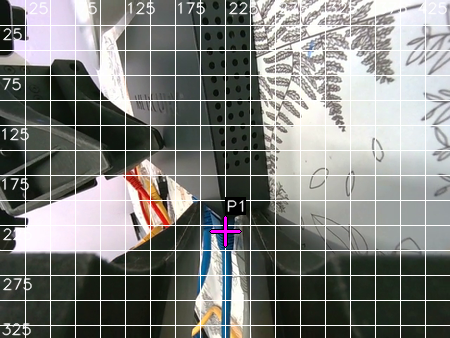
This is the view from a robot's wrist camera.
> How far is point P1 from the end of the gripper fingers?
1.3 cm.
